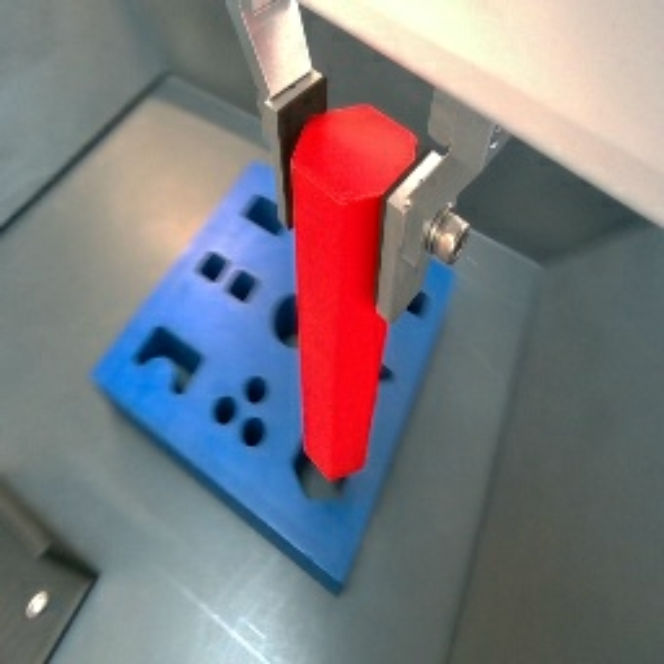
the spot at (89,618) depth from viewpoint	29.0 cm
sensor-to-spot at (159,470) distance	33.7 cm
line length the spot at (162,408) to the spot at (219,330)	6.5 cm
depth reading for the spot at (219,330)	33.8 cm
